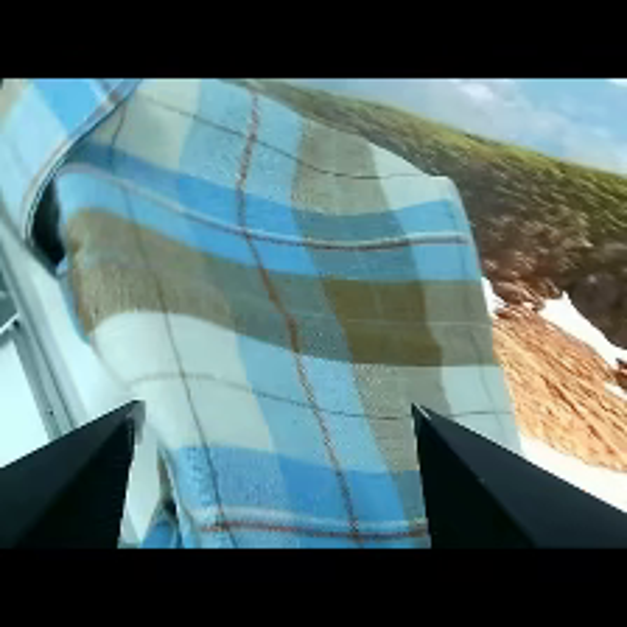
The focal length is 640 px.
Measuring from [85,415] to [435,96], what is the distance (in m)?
0.399

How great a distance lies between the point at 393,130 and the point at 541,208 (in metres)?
0.139

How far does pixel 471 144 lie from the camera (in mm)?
484

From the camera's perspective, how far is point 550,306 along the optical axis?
16.20 inches

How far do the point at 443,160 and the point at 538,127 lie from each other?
69 mm

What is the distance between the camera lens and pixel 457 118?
501 millimetres

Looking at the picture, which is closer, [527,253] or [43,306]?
[527,253]

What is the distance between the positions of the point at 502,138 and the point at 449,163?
0.042 metres

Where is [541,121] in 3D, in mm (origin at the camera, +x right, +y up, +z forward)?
(196, 165, 468)

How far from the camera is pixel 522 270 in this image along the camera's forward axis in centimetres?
42.8

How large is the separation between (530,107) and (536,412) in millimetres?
237

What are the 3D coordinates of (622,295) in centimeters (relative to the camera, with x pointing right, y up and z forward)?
(21.6, 3.3, 39.6)

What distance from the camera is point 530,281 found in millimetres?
423

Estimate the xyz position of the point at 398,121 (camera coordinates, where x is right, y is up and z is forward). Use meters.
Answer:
(0.102, 0.182, 0.516)

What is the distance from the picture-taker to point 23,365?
624mm

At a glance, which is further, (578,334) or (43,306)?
(43,306)

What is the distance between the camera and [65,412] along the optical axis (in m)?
0.577

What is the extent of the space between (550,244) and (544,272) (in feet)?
0.071

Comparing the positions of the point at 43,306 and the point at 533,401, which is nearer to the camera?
the point at 533,401

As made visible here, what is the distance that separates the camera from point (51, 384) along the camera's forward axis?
0.598m

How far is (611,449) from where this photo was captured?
0.366 metres
